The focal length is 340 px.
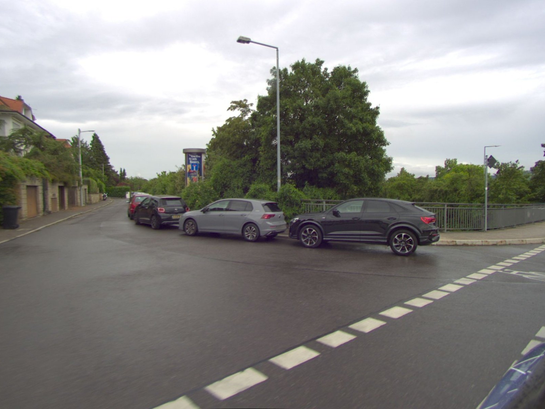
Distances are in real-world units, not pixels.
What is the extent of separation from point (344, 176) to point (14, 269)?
42.6 feet

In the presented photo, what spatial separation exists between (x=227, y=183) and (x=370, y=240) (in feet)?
35.0

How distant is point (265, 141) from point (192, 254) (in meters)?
10.3

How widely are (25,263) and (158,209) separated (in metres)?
7.14

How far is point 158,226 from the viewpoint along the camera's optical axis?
51.0ft

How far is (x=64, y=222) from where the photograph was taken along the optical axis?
1844cm

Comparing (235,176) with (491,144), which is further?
(491,144)

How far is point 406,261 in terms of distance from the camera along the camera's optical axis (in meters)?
8.68

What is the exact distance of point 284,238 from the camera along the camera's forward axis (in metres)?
12.8

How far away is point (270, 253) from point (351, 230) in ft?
8.87

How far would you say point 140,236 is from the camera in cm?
1217

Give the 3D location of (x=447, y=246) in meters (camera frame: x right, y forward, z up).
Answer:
(5.96, 11.97, -1.37)

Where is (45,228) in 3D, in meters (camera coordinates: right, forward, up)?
(-10.93, 15.60, -1.10)

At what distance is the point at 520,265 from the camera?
8.29m

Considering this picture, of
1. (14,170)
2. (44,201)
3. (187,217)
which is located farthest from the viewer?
(44,201)

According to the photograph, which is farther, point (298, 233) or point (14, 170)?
point (14, 170)

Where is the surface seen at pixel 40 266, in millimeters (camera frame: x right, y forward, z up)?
(-5167, 7227, -1319)

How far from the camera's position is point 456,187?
4403cm

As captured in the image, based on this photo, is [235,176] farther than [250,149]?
No

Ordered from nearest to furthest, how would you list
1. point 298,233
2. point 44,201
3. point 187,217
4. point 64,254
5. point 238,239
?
point 64,254
point 298,233
point 238,239
point 187,217
point 44,201

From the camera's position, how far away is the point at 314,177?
19.1 metres

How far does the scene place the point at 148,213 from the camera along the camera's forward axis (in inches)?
595

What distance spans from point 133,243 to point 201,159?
44.0 feet
